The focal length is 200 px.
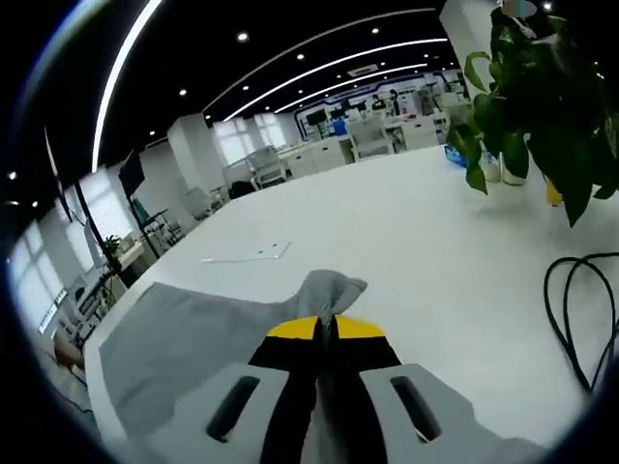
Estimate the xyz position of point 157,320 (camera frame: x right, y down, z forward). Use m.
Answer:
(-0.354, 0.206, 0.305)

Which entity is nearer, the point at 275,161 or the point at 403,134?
the point at 403,134

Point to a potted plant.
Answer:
[542,107]

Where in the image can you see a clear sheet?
[246, 256]

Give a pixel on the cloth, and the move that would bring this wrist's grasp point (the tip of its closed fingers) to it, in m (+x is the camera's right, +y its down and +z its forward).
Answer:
(185, 337), offset (-0.231, 0.127, 0.116)

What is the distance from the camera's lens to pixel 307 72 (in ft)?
12.98

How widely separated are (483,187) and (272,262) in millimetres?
388

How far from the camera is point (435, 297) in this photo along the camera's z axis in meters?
0.18

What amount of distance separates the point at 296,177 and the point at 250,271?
8.587ft

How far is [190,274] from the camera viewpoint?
454 millimetres

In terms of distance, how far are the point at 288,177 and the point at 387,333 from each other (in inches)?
113.87

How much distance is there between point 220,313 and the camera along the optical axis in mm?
279

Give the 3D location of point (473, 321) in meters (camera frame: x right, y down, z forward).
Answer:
(0.145, 0.090, 0.138)

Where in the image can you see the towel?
(334, 289)

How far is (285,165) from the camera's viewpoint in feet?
9.33

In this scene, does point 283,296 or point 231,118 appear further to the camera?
point 231,118

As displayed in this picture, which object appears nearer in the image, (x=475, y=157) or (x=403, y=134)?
(x=475, y=157)

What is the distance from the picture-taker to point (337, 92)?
5.31 metres

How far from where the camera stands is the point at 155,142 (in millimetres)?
3630

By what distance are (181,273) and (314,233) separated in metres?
0.41

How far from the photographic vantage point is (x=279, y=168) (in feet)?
9.28
